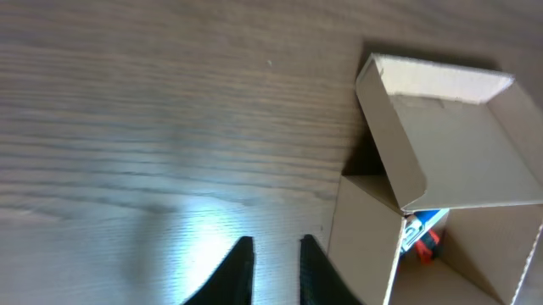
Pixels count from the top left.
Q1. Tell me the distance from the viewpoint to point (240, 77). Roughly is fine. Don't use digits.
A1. Twenty-five centimetres

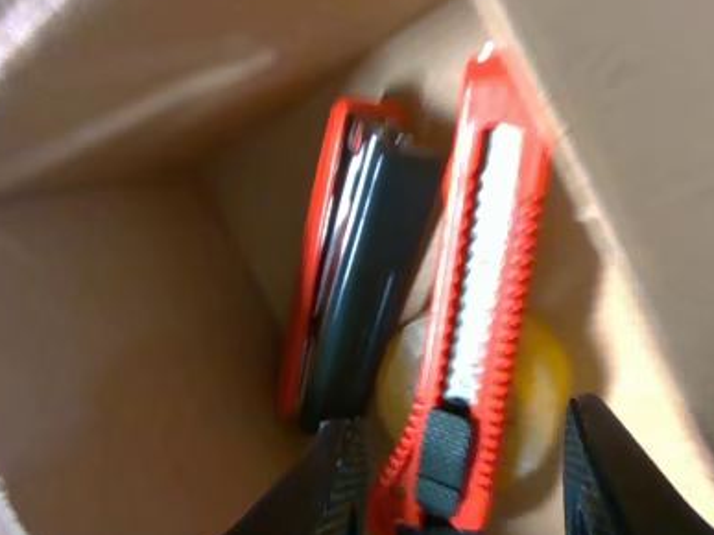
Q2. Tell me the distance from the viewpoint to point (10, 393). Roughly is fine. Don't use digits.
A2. Fifteen centimetres

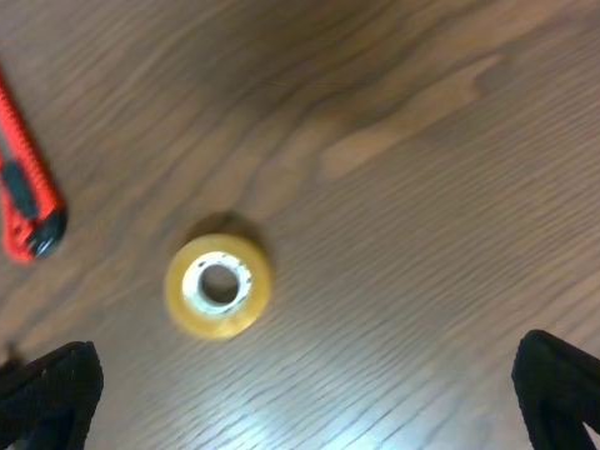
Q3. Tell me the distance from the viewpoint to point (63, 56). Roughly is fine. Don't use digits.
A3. Twenty-four centimetres

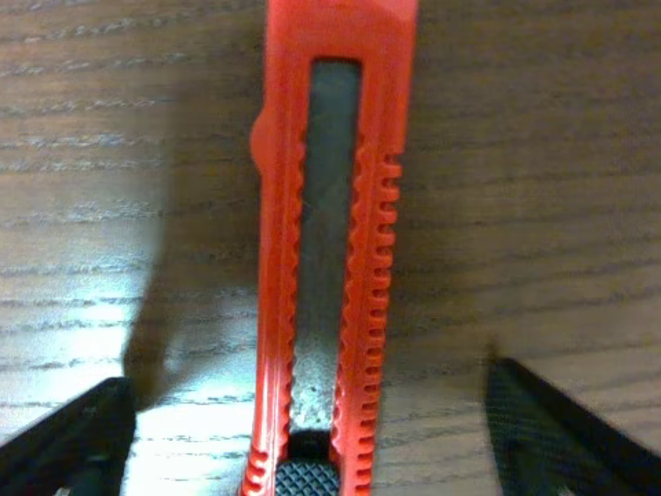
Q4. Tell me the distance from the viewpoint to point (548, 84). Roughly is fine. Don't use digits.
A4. Eight centimetres

